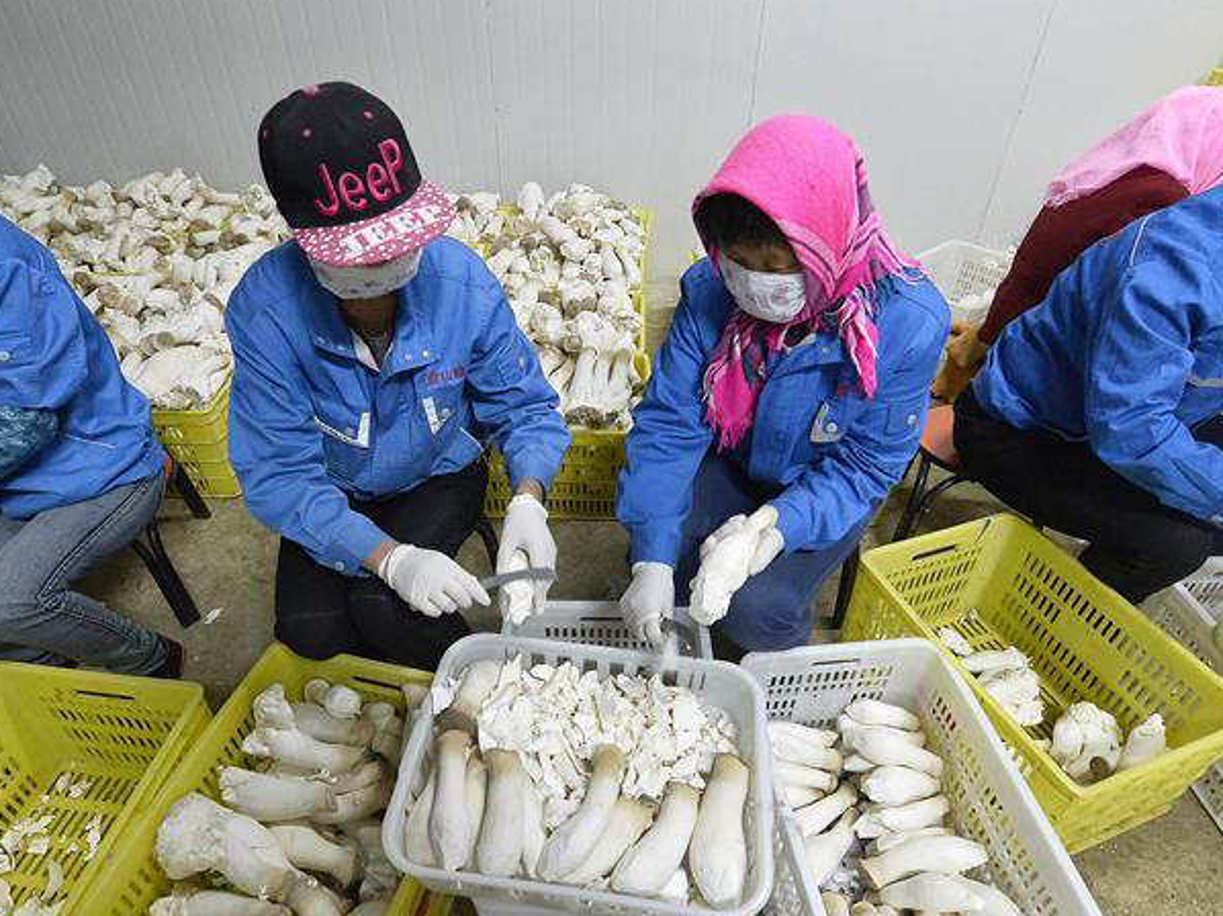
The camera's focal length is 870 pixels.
How much is the width of the jeep baseball cap at [348, 176]? Answer: 0.175 metres
What's the minimum gripper opening that fits around the latex glove at [524, 555]? Answer: 0.084 metres
